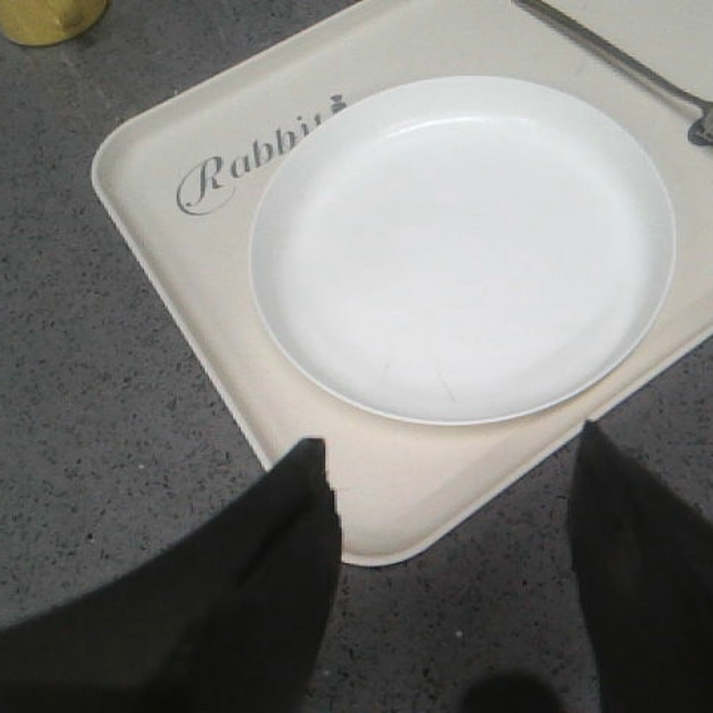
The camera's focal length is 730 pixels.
Which object, the yellow mug or the round shallow white plate, has more distance to the camera?
The yellow mug.

How wide should I open the fingers to get around the round shallow white plate?
7.2 inches.

Please compute the straight-line distance between the round shallow white plate at (x=464, y=238) and the tray at (x=183, y=171).
5.9 inches.

Tell me the distance from the camera to the tray.
14.5 inches.

